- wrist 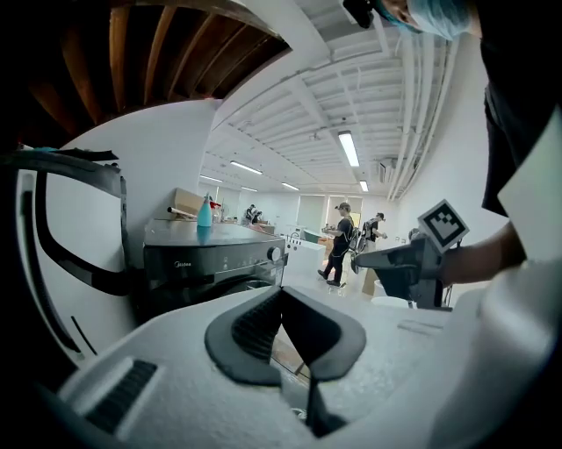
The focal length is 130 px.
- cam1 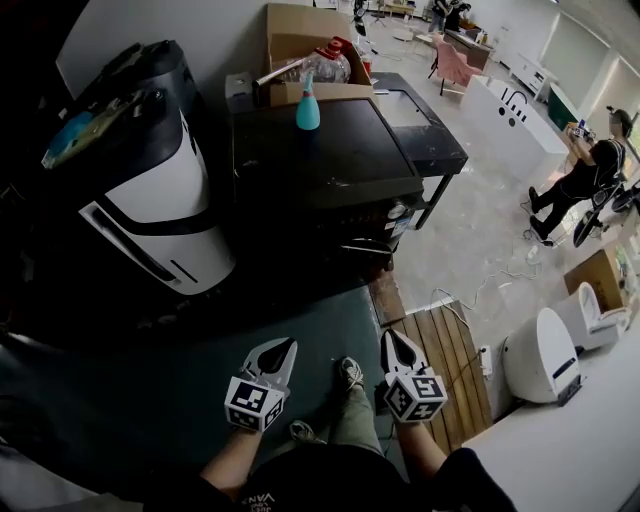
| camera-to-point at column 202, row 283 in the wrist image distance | 0.36 meters. |
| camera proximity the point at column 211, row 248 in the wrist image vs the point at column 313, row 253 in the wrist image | The point at column 211, row 248 in the wrist image. |
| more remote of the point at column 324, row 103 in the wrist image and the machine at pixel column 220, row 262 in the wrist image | The point at column 324, row 103 in the wrist image. |
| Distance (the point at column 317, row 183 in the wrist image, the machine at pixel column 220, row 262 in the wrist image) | 5.41 meters. |
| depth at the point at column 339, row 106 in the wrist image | 1.47 meters. |
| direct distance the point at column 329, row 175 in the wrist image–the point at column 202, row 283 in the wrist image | 4.84 meters. |
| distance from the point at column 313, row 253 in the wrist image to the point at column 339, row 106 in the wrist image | 2.88 meters. |
